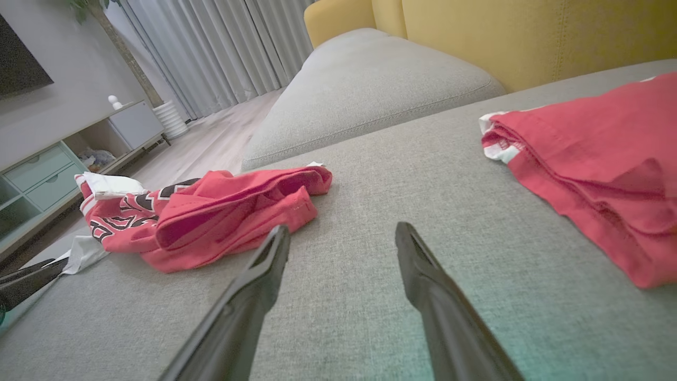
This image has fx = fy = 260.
point x=203, y=134 rearward offset from point x=569, y=138 ... 251.2 cm
point x=79, y=163 camera range ... 180.9 cm
point x=536, y=299 compared to point x=398, y=33, nearer ... point x=536, y=299
point x=475, y=332/point x=402, y=317 closer to camera ... point x=475, y=332
line length point x=402, y=317 to point x=536, y=299 ... 5.8 cm
line length point x=203, y=134 to point x=569, y=138 ... 302.9 cm
